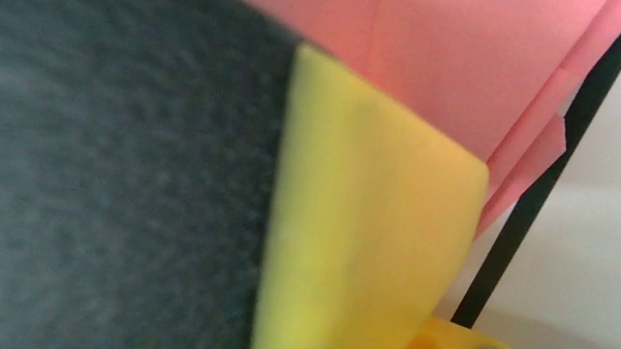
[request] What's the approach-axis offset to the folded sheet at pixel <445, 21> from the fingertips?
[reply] Approximately 6 mm.
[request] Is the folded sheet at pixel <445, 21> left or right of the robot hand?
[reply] For the folded sheet at pixel <445, 21>, it's right.
